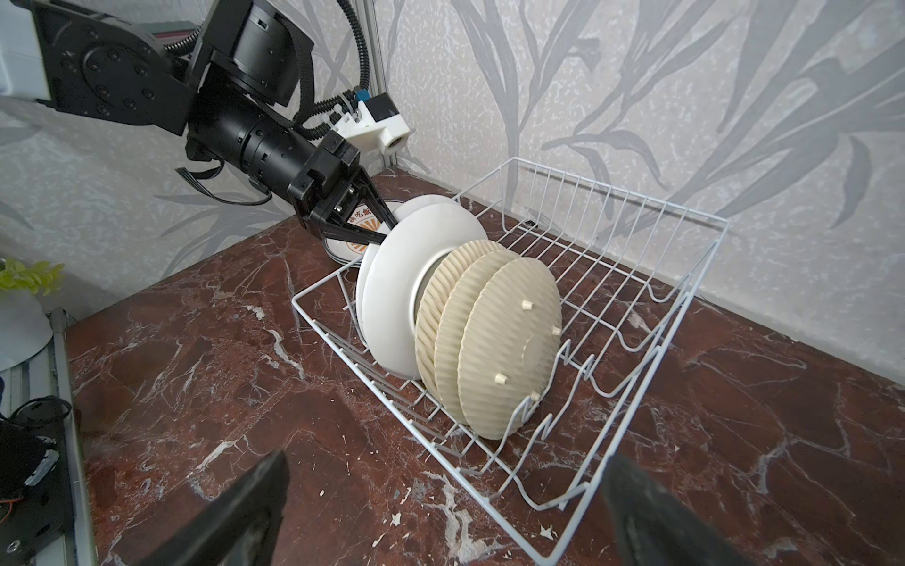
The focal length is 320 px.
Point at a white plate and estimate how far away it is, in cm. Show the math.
Pixel: (438, 227)
Endpoints: (375, 359), (452, 202)
Apparent span = √((452 - 375)² + (359 - 202)²) = 175 px
Actual span ≈ 17.5 cm
Distance from the camera = focal length · actual span / apparent span = 320 · 17.5 / 175 = 32.0 cm
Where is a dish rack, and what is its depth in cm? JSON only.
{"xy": [627, 248], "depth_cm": 56.3}
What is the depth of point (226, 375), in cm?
44.0
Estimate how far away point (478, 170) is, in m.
0.72
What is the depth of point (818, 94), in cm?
34.1
